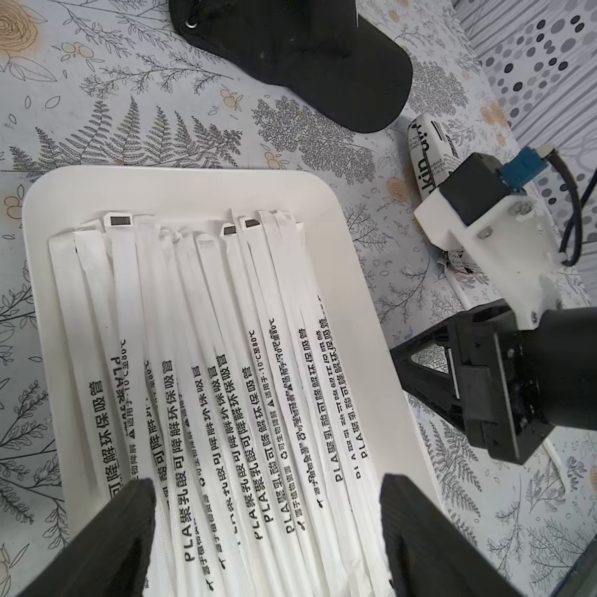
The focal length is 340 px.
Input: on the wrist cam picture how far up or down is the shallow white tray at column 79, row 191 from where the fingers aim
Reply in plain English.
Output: The up/down offset of the shallow white tray from the tool axis, in the gripper's frame, is 57 millimeters up.
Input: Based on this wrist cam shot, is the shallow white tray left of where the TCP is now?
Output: yep
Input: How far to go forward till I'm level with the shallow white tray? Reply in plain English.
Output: The remaining forward travel before the fingers are even with the shallow white tray is 115 millimeters.
